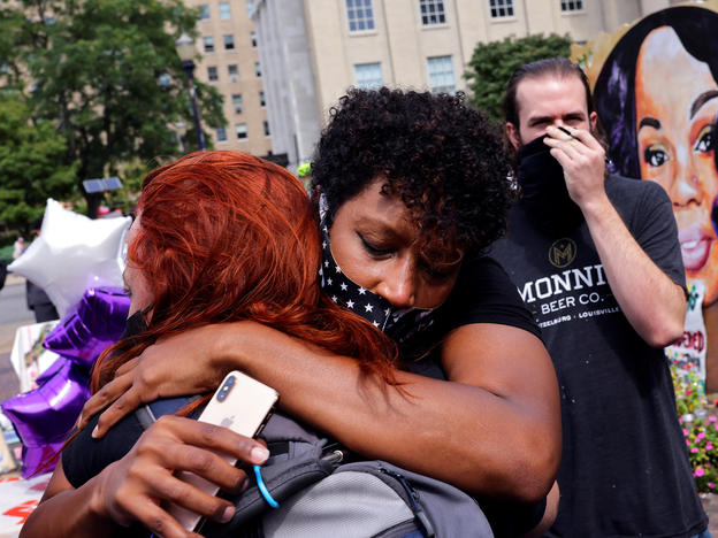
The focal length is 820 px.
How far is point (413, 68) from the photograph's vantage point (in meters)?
44.0

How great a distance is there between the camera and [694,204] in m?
6.86

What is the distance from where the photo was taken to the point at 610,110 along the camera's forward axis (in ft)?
24.2

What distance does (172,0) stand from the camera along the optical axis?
42272 millimetres

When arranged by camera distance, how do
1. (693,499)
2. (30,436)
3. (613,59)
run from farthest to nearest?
(613,59), (30,436), (693,499)

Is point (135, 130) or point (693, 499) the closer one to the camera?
point (693, 499)

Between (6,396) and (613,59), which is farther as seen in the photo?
(6,396)

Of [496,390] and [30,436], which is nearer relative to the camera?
[496,390]

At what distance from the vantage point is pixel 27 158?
43.9 m

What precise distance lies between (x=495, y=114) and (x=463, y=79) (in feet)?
30.8

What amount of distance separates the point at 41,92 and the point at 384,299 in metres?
42.4

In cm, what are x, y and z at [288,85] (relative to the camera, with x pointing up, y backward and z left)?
(1092, -4916, 421)

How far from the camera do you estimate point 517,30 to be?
4424cm

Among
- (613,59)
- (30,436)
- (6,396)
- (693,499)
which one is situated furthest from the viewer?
(6,396)

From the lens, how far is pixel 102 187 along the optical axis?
479 inches

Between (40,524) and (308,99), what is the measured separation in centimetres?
4754

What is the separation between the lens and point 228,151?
1.51m

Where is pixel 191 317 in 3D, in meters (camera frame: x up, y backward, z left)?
(-0.08, -1.38, 0.28)

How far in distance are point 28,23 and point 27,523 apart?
144 feet

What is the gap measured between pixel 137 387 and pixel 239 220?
312 millimetres

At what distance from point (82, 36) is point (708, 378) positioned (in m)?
38.7

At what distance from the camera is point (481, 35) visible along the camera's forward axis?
1751 inches

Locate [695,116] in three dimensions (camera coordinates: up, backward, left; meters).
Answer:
(1.26, -6.78, -2.79)
